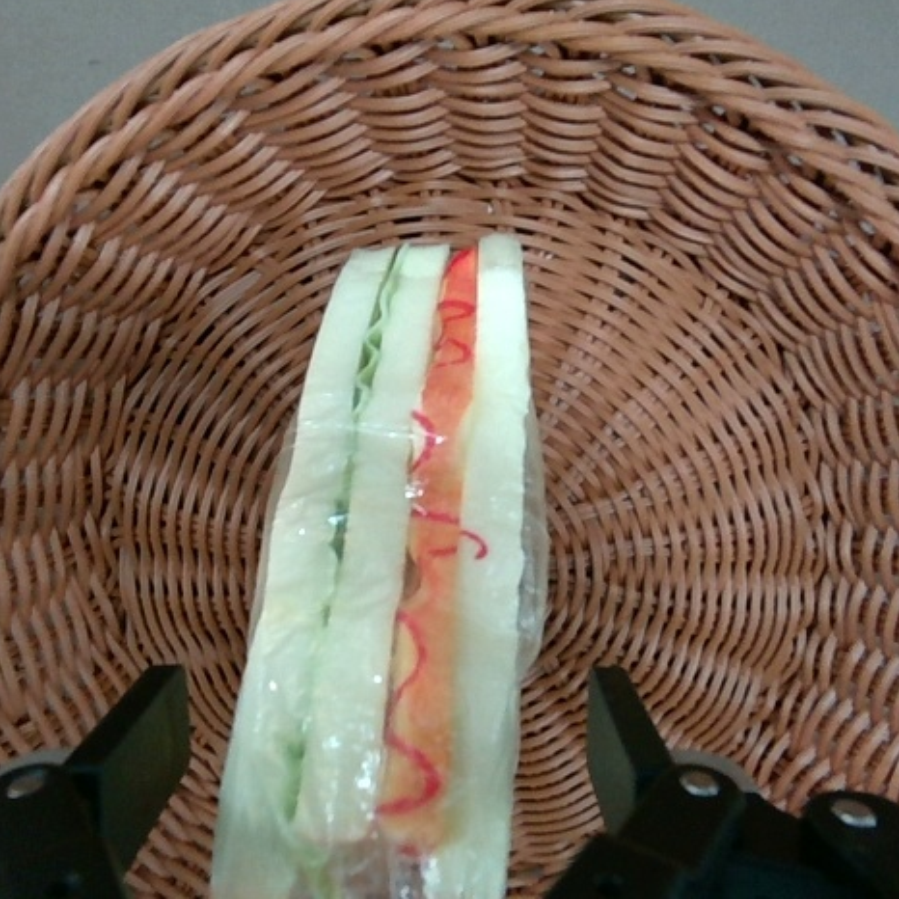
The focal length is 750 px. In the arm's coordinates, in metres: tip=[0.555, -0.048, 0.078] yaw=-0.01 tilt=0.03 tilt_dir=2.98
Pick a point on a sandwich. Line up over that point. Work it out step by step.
Sandwich: pixel (406, 591)
Spot straight below the gripper: (393, 685)
Gap right in the image: about 0.006 m
Gap up in the image: about 0.030 m
Image right, in the arm's axes = (cos(yaw), sin(yaw)) = (cos(-0.01), sin(-0.01)) = (1.000, -0.010)
Image up, in the arm's axes = (-sin(yaw), cos(yaw)) = (0.010, 1.000)
Move = gap right * image right + gap up * image up = 0.006 * (1.000, -0.010) + 0.030 * (0.010, 1.000) = (0.006, 0.030) m
New position = tip + move = (0.555, -0.048) + (0.006, 0.030) = (0.561, -0.018) m
Distance to move = sqrt(0.006^2 + 0.030^2) = 0.031 m
Lined up to begin with (within 0.02 m)? 0.031 >= 0.02, so no
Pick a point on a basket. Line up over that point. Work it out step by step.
Basket: pixel (753, 456)
Spot straight below the gripper: (393, 685)
Gap right in the image: about 0.100 m
Gap up in the image: about 0.039 m
Image right, in the arm's axes = (cos(yaw), sin(yaw)) = (cos(-0.01), sin(-0.01)) = (1.000, -0.010)
Image up, in the arm's axes = (-sin(yaw), cos(yaw)) = (0.010, 1.000)
Move = gap right * image right + gap up * image up = 0.100 * (1.000, -0.010) + 0.039 * (0.010, 1.000) = (0.100, 0.038) m
New position = tip + move = (0.555, -0.048) + (0.100, 0.038) = (0.655, -0.010) m
Distance to move = sqrt(0.100^2 + 0.038^2) = 0.107 m
Lined up to begin with (within 0.02 m)? 0.107 >= 0.02, so no
